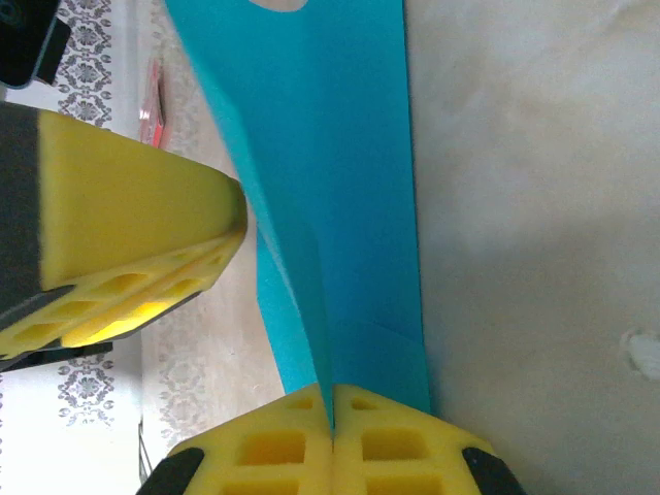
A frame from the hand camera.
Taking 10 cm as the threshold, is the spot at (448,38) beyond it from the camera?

nope

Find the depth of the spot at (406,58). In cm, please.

about 9.0 cm

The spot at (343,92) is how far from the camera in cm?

about 10.1 cm

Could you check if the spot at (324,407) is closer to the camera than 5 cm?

nope

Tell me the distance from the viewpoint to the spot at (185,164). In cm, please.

about 8.9 cm

